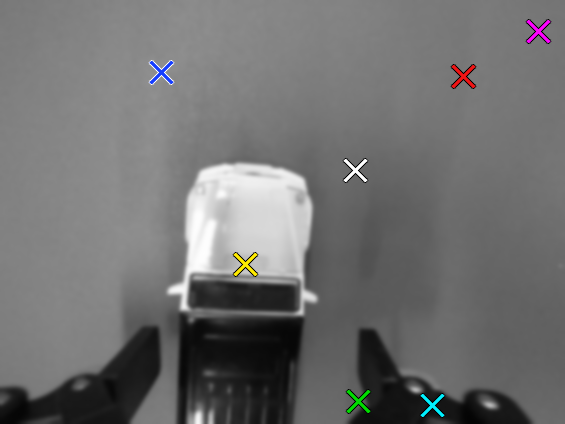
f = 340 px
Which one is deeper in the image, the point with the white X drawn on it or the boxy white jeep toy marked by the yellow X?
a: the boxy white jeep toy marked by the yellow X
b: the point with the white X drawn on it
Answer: b
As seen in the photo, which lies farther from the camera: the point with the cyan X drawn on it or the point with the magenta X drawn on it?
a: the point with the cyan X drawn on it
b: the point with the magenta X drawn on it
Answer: b
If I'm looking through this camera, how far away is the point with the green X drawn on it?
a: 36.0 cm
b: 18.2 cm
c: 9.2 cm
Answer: b
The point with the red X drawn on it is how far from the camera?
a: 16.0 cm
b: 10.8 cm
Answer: a
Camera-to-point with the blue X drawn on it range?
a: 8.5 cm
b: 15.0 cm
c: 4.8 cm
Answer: b
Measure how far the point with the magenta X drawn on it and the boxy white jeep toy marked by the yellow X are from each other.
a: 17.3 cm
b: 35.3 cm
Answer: a
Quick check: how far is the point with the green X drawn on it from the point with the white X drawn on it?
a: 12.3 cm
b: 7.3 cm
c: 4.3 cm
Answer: a
